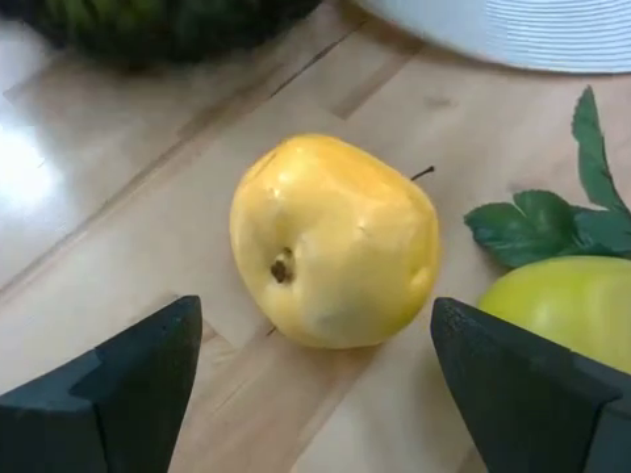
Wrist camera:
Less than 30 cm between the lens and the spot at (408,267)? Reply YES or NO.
YES
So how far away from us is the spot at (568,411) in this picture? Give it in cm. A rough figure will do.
7 cm
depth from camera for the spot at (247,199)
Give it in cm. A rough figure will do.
15 cm
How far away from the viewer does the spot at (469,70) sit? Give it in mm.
289 mm
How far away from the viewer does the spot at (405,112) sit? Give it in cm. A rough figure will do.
27 cm
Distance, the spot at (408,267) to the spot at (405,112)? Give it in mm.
153 mm
